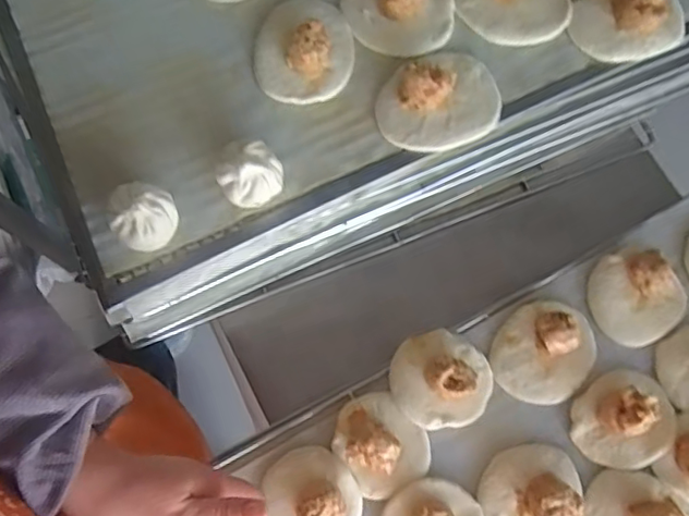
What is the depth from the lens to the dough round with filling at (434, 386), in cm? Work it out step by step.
Edge pixels: (388, 378), (493, 378)
Physical size across the line of sight ≈ 9.2 cm
Size in pixels = 493 - 388 = 105 px
Focal length ≈ 620 px
Depth = focal length * physical size / size in pixels = 620 * 9.2 / 105 = 54.3 cm
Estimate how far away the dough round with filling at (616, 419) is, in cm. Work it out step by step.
Edge pixels: (569, 417), (676, 417)
Physical size across the line of sight ≈ 9.1 cm
Size in pixels = 676 - 569 = 107 px
Depth = focal length * physical size / size in pixels = 620 * 9.1 / 107 = 52.7 cm
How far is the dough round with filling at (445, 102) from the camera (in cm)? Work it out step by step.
Edge pixels: (374, 102), (501, 102)
Physical size across the line of sight ≈ 10.8 cm
Size in pixels = 501 - 374 = 127 px
Depth = focal length * physical size / size in pixels = 620 * 10.8 / 127 = 52.7 cm
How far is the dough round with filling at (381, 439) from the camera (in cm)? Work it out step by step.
Edge pixels: (351, 399), (408, 483)
Physical size across the line of sight ≈ 8.7 cm
Size in pixels = sqrt((408 - 351)^2 + (483 - 399)^2) = 102 px
Depth = focal length * physical size / size in pixels = 620 * 8.7 / 102 = 52.9 cm
